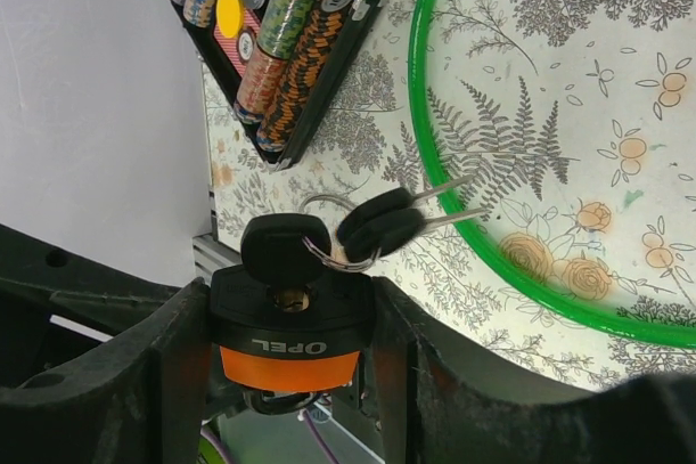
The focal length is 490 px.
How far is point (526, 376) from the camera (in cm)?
7.5
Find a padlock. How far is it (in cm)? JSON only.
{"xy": [291, 340], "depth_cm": 12.7}
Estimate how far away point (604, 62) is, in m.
0.26
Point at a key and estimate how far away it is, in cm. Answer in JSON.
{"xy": [271, 249], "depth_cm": 12.5}
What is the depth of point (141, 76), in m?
0.70
